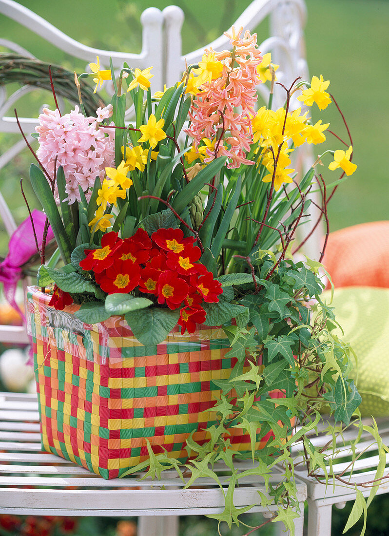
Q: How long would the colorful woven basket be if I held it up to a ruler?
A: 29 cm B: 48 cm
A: A
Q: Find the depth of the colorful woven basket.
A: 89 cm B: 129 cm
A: A
